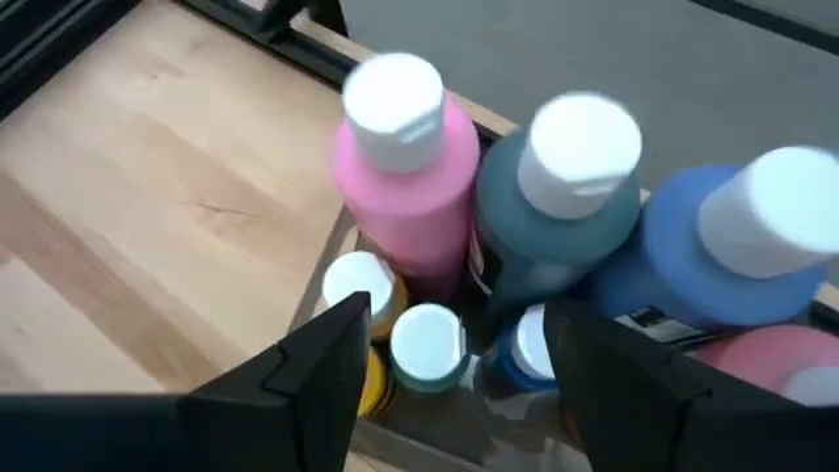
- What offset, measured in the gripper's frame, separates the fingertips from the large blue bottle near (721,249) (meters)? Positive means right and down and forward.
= 0.068, -0.014, 0.007
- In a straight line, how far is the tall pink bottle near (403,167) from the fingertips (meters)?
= 0.046
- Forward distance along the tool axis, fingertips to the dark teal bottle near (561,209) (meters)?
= 0.018
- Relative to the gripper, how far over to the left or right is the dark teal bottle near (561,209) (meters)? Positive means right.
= 0.028
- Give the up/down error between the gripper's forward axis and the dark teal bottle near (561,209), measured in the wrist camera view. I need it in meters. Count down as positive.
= -0.022
